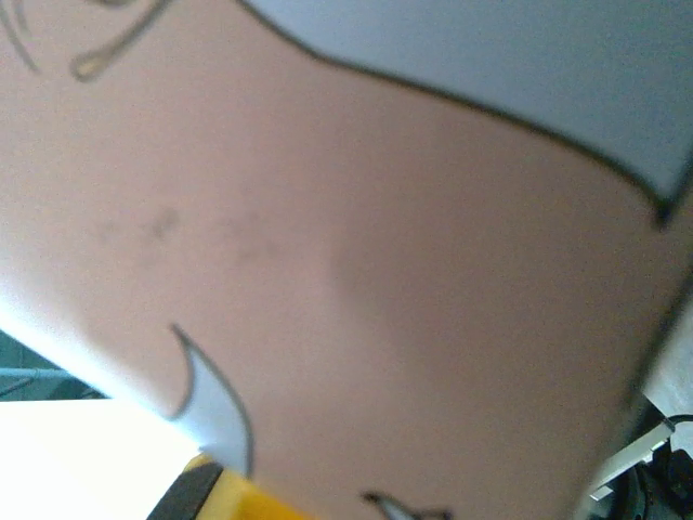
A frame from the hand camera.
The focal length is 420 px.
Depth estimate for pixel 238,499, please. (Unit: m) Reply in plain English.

It's about 0.058 m away.

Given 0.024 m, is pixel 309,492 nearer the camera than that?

nope

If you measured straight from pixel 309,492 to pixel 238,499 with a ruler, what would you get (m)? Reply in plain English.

It comes to 0.010 m.

